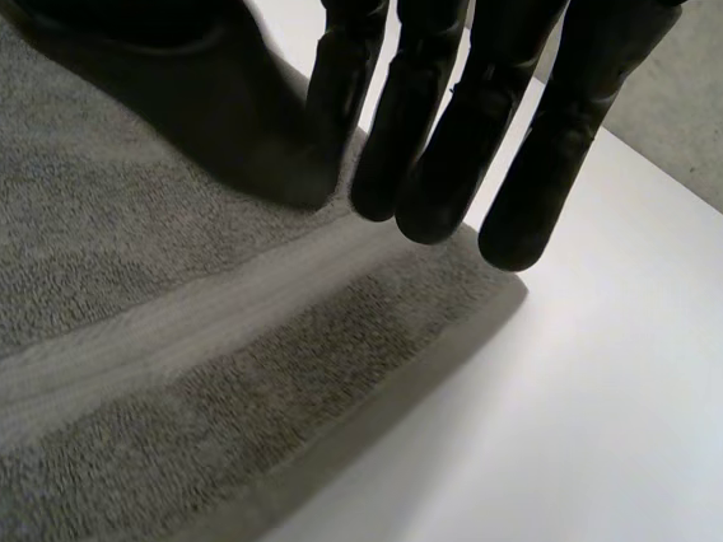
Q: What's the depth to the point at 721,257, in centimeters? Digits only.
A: 46.8
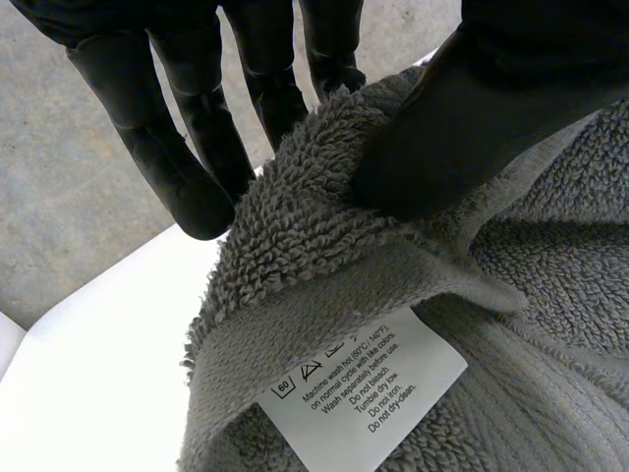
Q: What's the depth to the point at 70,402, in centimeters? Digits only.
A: 32.9
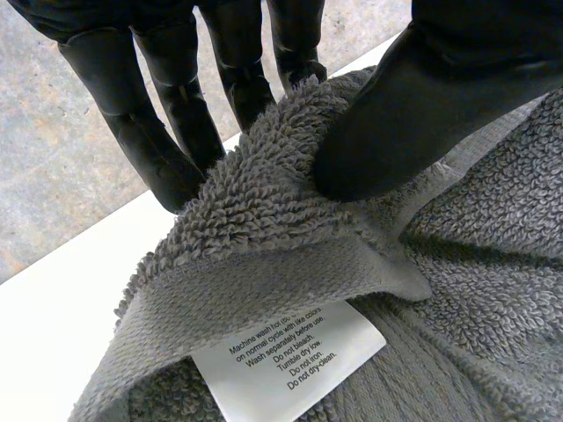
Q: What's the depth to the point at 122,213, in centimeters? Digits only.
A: 55.2
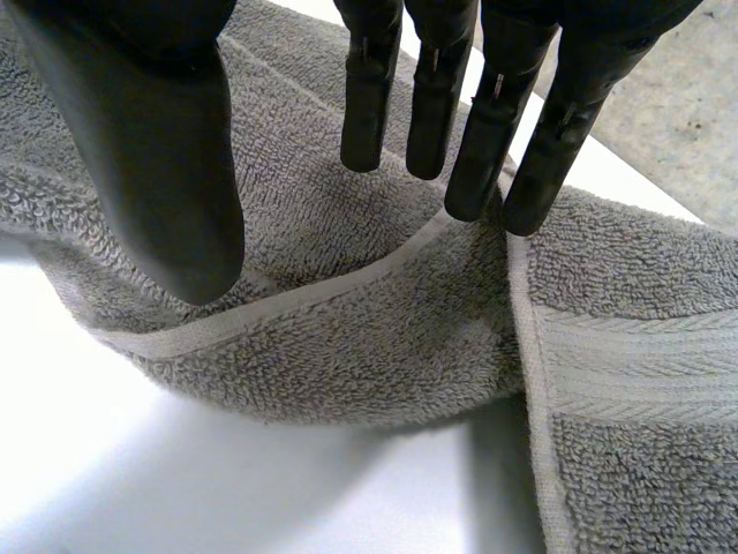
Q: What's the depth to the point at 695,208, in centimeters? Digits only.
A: 56.5
